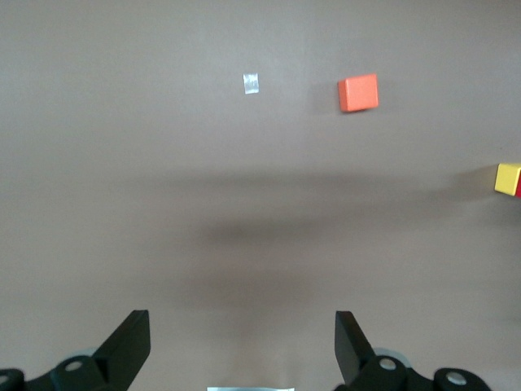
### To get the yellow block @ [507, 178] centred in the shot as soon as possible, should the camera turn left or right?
Right.

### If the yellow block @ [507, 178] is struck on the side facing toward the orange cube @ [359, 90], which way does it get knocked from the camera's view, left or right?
Right.

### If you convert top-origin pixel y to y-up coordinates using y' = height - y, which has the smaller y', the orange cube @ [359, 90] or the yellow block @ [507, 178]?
The yellow block.

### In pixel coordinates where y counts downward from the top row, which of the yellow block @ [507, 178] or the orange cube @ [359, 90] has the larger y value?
The yellow block.

